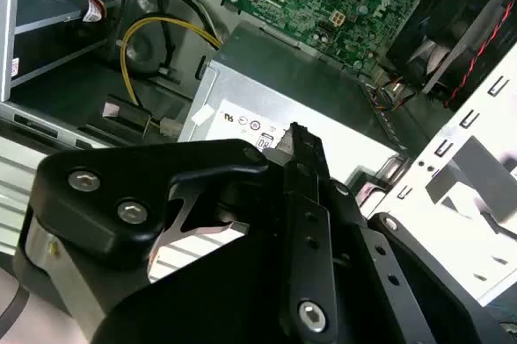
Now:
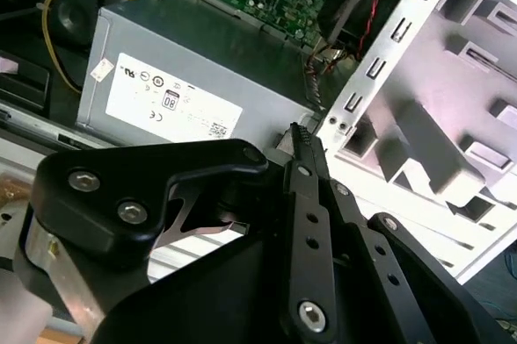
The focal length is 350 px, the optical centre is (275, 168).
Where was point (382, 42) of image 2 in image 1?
[479, 97]
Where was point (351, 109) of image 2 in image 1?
[440, 154]
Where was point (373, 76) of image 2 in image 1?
[465, 126]
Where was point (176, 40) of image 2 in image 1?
[276, 88]
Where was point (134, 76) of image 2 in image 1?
[233, 121]
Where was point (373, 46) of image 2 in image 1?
[469, 99]
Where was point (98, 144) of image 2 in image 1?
hidden
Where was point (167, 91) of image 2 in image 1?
[262, 134]
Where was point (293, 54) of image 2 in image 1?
[354, 86]
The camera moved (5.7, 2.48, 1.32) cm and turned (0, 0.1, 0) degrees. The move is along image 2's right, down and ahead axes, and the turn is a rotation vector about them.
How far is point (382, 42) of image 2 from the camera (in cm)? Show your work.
Match in image 1: (479, 97)
Lens distortion: small
Corrected for the turn = (479, 97) rotated by (0, -0.1, 0) degrees = (478, 97)
Parallax in x = 478 - 382 = 96 px
Pixels from centre = 478 - 275 = 203 px
Depth = (focal length * move right - pixels from centre * move ahead) / parallax = (350 * 5.7 - 203 * 1.32) / 96 = (1995 - 267.96) / 96 = 1727.04 / 96 = 18.0 cm
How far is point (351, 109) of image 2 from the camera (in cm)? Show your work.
Match in image 1: (440, 154)
Lens distortion: small
Corrected for the turn = (440, 154) rotated by (0, -0.1, 0) degrees = (439, 154)
Parallax in x = 439 - 351 = 88 px
Pixels from centre = 439 - 275 = 164 px
Depth = (focal length * move right - pixels from centre * move ahead) / parallax = (350 * 5.7 - 164 * 1.32) / 88 = (1995 - 216.48) / 88 = 1778.52 / 88 = 20.2 cm
